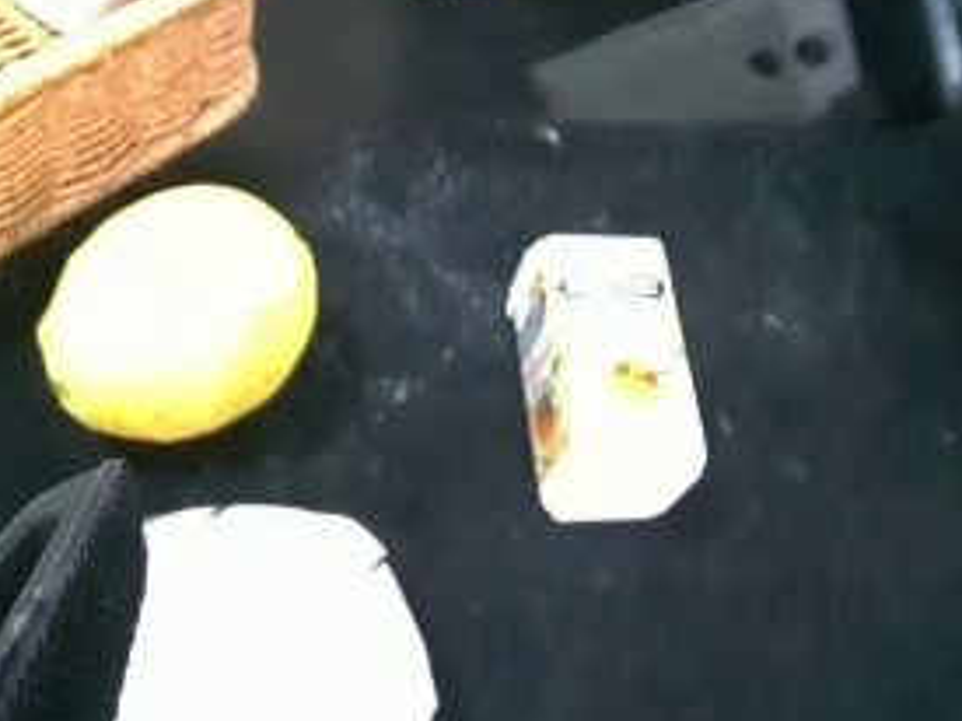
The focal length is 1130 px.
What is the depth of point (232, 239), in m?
0.310
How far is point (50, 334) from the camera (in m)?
0.301
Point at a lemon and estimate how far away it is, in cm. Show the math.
Pixel: (183, 313)
Edges: (76, 419), (279, 217)
Size in pixels = √((279 - 76)² + (419 - 217)²) = 286 px
Actual size ≈ 7.9 cm
Depth = focal length × actual size / size in pixels = 1130 × 7.9 / 286 = 31.2 cm
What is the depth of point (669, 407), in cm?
33.3
